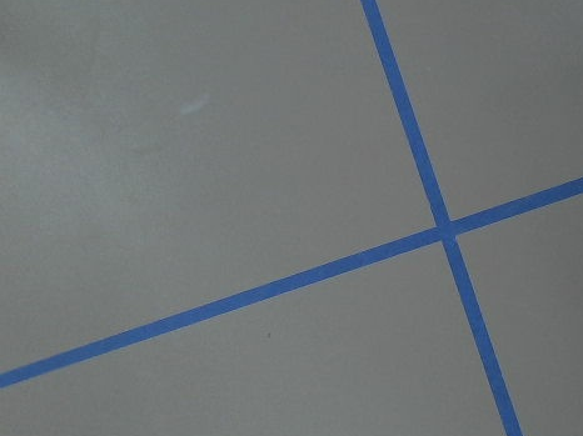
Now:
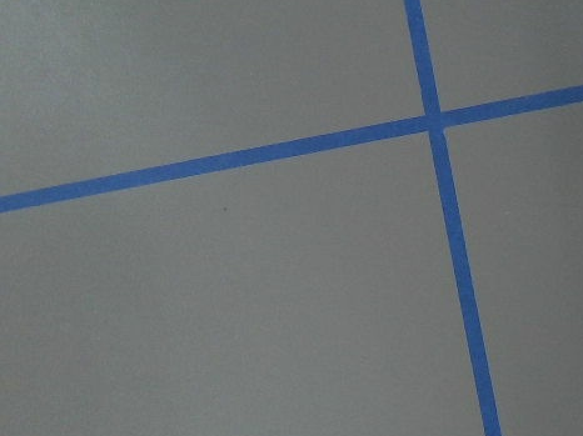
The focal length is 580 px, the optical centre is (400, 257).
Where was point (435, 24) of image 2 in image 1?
[435, 144]
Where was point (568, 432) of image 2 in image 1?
out of view
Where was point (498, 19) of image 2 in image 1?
[491, 131]
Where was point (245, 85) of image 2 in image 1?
[273, 222]
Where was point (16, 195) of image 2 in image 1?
[88, 345]
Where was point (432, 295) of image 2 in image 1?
[466, 391]
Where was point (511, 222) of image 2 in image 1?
[529, 314]
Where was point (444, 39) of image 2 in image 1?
[445, 156]
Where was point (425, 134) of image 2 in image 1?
[439, 243]
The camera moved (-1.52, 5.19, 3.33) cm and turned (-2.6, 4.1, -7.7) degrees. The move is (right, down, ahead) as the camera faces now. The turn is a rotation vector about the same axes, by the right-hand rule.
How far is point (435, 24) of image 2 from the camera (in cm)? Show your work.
Match in image 1: (435, 144)
Lens distortion: small
Without the rotation = (435, 144) rotated by (2.6, -4.1, 7.7) degrees = (410, 120)
Parallax in y = 120 - 24 = 96 px
Pixels from centre = 120 - 257 = -137 px
Depth = (focal length * move down - pixels from centre * move ahead) / parallax = (580 * 5.19 - (-137) * 3.33) / 96 = (3010.2 - (-456.21)) / 96 = 3466.41 / 96 = 36.1 cm
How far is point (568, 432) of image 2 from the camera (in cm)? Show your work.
Match in image 1: out of view, so can't triangulate
Depth by eye ~ 36.1 cm
